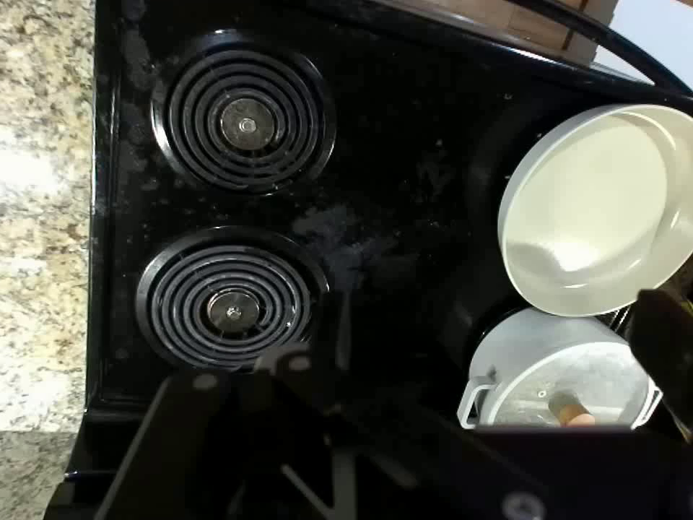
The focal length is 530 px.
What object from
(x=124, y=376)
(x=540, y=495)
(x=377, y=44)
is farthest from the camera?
(x=124, y=376)

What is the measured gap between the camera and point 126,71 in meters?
0.533

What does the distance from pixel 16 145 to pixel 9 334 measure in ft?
0.830

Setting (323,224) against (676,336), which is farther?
(323,224)

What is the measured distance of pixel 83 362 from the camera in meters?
0.751

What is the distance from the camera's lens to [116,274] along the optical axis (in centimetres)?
63.7

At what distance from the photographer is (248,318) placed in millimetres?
687

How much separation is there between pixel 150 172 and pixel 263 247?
0.479ft

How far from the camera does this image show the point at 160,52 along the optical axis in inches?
20.82

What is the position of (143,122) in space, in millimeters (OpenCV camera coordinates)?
(-203, -139, 558)

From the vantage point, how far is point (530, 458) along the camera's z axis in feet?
0.288

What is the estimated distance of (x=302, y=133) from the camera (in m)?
0.581

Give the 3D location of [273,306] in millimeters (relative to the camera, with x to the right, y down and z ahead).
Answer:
(-91, 59, 684)

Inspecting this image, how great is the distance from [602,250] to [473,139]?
275 millimetres

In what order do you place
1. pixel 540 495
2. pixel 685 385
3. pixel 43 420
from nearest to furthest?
pixel 540 495, pixel 685 385, pixel 43 420

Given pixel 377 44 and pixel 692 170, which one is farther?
pixel 692 170

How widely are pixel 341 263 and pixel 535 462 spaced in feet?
1.945

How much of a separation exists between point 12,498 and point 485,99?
0.756 metres

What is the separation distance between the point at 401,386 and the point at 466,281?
0.199 m

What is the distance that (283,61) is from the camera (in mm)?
549

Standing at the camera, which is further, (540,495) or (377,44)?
(377,44)

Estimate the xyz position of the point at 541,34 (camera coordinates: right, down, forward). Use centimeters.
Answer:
(24.4, -28.2, 64.2)

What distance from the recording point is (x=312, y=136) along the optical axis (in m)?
0.585
